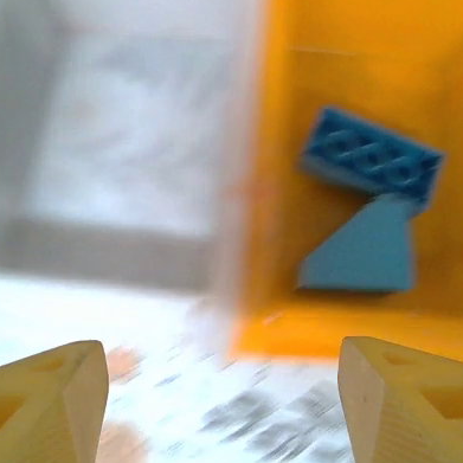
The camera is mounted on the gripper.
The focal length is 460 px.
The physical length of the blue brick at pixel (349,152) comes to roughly 0.06 meters.
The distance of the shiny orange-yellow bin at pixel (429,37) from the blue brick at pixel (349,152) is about 0.08 meters.
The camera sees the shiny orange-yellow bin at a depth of 0.24 meters.
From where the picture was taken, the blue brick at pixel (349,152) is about 0.22 meters away.
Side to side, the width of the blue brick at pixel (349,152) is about 0.03 meters.
